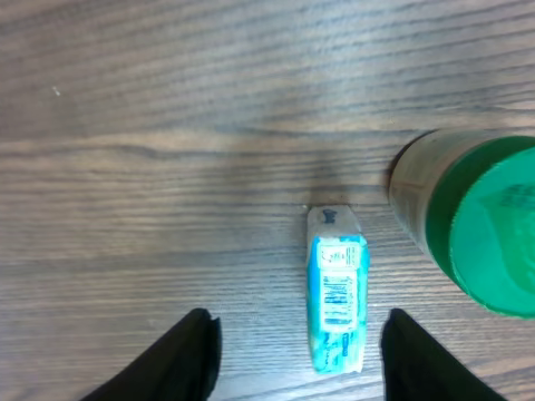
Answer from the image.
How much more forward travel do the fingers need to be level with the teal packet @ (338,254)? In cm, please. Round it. 6
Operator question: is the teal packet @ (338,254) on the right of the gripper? yes
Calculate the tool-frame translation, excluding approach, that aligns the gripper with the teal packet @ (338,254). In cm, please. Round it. right 2; down 2
